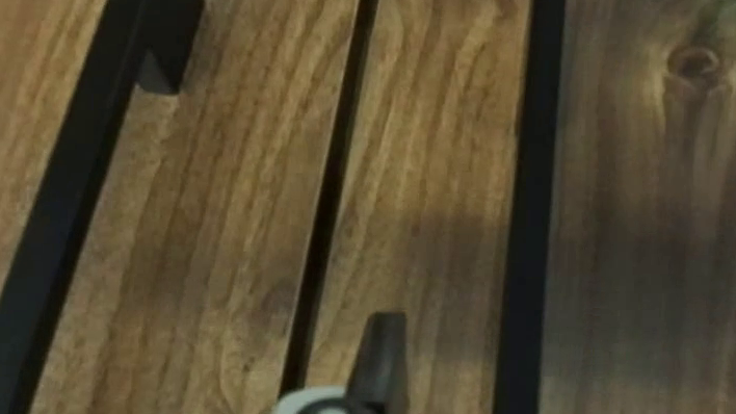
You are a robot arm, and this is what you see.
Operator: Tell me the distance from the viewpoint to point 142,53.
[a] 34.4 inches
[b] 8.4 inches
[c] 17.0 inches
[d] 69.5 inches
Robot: b
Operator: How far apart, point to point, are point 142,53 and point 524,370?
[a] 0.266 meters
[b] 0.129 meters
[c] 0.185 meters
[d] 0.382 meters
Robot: b
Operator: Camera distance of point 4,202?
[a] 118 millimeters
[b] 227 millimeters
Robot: b
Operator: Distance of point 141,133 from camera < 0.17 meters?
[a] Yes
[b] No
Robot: b
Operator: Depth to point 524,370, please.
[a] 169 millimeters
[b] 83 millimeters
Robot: a
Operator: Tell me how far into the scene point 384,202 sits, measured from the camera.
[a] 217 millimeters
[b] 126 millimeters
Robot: a
